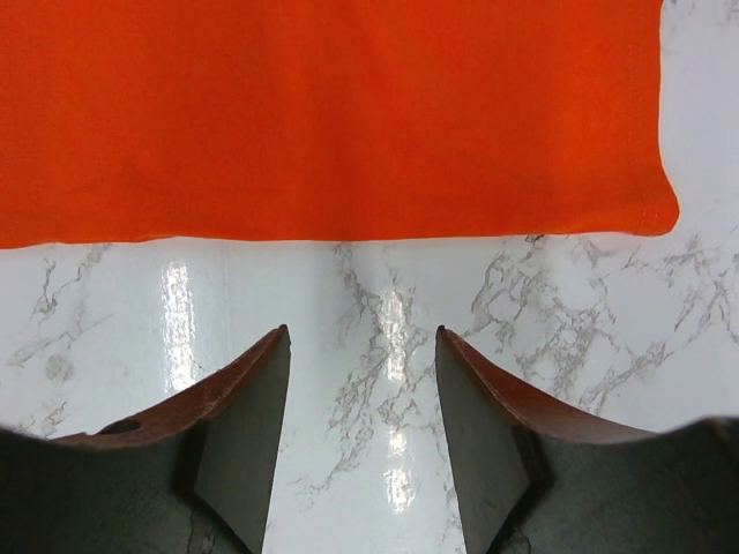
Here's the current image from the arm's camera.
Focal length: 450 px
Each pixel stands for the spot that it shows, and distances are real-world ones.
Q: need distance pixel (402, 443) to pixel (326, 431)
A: Close to 4 centimeters.
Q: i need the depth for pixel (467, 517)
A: 11 centimeters.
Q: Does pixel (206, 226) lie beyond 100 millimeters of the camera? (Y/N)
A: Y
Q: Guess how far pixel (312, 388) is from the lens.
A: About 23 centimeters.
